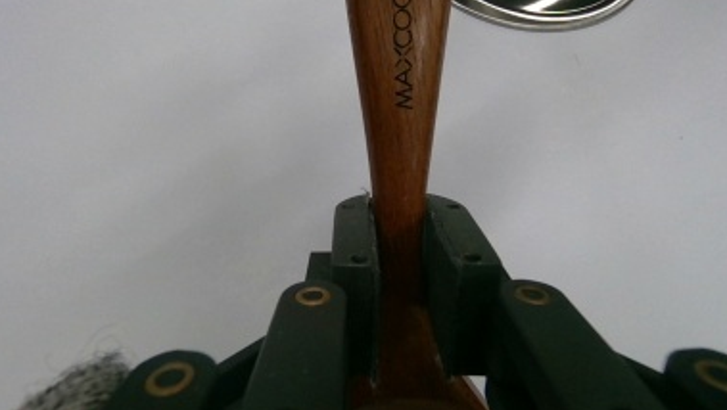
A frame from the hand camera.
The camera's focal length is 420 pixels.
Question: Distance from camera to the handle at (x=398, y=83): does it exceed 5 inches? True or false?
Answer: False

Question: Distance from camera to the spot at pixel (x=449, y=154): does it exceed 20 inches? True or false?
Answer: False

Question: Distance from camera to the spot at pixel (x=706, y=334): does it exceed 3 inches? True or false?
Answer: True

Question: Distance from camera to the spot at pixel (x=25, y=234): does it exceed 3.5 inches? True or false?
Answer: True

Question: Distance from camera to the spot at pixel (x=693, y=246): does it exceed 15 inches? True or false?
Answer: False

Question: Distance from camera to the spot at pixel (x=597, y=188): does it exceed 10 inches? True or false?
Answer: False

